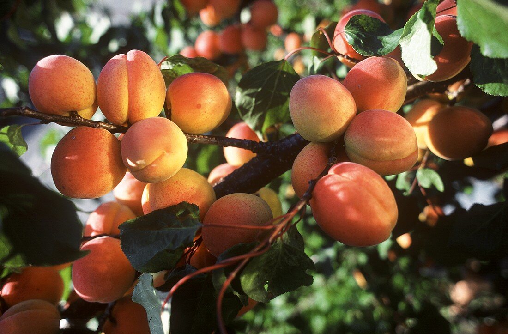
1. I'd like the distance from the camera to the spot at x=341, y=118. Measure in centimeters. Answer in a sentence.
The spot at x=341, y=118 lies at roughly 23.1 centimetres from the camera.
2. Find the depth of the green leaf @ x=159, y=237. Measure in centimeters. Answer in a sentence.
In this image, the depth of the green leaf @ x=159, y=237 is roughly 22.4 centimetres.
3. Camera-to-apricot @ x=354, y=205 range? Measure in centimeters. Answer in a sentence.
From the lens, the apricot @ x=354, y=205 is about 20.4 centimetres away.
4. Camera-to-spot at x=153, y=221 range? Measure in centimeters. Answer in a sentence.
From the lens, the spot at x=153, y=221 is about 23.2 centimetres away.
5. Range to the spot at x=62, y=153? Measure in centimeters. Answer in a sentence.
The camera is separated from the spot at x=62, y=153 by 23.2 centimetres.
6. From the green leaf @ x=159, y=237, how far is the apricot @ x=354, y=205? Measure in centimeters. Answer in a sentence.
A string stretched from the green leaf @ x=159, y=237 to the apricot @ x=354, y=205 would measure 11.2 centimetres.
